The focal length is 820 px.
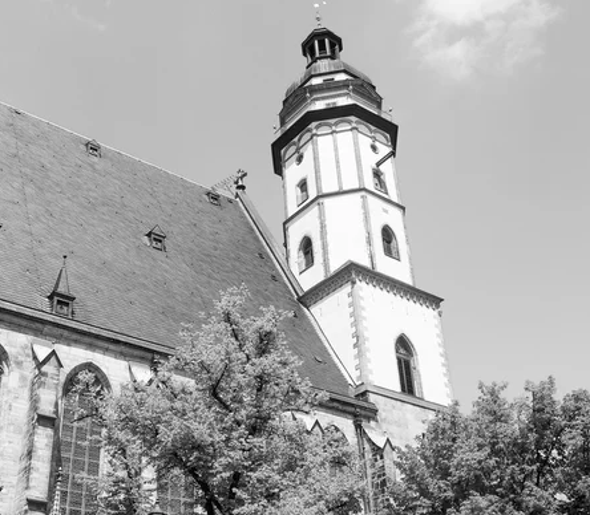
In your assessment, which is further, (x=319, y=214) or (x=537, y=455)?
(x=319, y=214)

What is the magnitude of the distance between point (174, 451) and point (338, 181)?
19.8 m

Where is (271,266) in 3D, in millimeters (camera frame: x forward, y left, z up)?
(30436, 865, -323)

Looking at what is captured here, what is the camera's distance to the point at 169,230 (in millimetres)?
27603

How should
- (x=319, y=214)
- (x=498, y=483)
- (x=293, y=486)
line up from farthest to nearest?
1. (x=319, y=214)
2. (x=498, y=483)
3. (x=293, y=486)

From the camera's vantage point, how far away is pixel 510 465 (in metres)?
17.5

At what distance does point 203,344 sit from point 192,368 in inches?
17.9

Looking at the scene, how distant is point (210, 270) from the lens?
2685 centimetres

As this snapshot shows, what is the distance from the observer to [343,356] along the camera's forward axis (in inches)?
1066

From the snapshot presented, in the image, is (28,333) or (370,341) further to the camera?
(370,341)

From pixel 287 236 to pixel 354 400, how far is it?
9747 mm

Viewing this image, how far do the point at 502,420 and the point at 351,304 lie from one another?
10.0 m

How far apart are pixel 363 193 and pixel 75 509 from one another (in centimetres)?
1721

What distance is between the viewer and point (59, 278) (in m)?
19.4

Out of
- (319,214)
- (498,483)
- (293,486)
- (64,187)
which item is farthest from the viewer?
(319,214)

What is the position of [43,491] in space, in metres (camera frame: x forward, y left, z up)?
(16.05, 5.01, -4.66)

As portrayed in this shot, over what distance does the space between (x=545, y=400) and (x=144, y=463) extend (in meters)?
8.99

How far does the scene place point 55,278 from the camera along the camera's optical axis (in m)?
20.5

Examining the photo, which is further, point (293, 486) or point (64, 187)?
point (64, 187)

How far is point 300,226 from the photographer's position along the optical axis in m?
31.5

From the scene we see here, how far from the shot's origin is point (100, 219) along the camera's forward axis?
990 inches

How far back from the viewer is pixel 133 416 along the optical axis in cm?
1320

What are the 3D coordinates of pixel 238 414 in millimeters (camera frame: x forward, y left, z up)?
(12922, 897, -2500)
